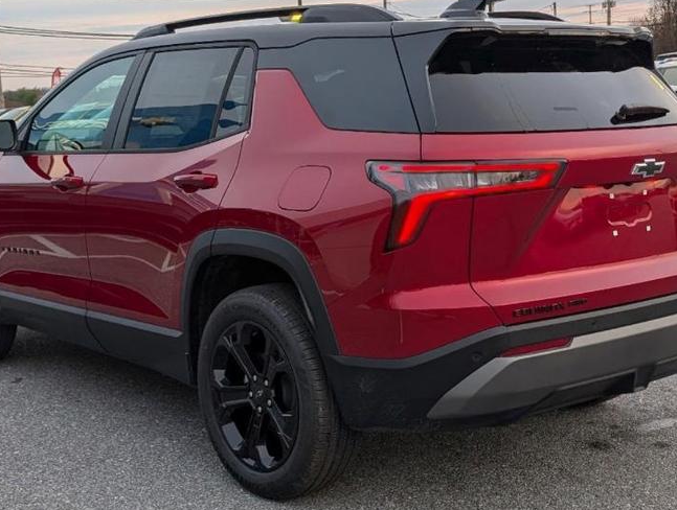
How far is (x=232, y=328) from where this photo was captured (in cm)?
373

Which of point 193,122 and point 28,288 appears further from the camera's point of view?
point 28,288

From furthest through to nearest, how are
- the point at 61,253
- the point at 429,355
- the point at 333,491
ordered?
the point at 61,253 > the point at 333,491 > the point at 429,355

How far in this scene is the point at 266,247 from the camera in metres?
3.48

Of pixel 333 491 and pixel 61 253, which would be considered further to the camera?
pixel 61 253

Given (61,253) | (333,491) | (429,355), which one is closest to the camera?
(429,355)

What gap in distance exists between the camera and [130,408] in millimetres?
4869

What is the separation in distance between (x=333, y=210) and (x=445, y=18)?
0.79m

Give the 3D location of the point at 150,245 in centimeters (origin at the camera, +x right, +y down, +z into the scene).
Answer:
(-77, -4, 408)

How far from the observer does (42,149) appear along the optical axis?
4.95 m

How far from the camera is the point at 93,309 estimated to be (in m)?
4.55

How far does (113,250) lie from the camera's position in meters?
4.31

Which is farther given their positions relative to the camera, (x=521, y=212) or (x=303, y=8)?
(x=303, y=8)

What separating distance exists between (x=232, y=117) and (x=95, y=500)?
5.03 feet

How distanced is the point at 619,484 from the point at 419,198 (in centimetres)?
148

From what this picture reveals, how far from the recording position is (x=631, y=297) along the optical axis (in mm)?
3370

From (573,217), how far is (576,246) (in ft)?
0.31

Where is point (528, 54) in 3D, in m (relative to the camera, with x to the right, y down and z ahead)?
(0.66, -0.69, 3.46)

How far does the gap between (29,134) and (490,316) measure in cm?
295

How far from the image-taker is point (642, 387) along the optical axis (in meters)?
3.50

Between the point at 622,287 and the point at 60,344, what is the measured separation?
3949mm

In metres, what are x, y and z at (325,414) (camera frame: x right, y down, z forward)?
(-0.04, 0.55, 3.42)

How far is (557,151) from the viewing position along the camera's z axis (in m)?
3.22
